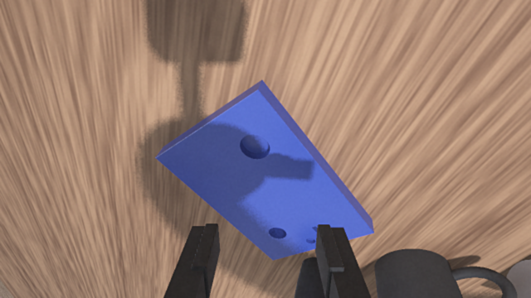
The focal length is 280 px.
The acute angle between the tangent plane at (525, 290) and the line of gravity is 0°.
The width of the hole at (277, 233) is 18 millimetres.
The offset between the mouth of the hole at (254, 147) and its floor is 7 millimetres.
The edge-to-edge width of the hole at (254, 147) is 24 millimetres.
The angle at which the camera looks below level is 51°.
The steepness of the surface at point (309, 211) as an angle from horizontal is 0°.
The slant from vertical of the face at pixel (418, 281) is 1°.
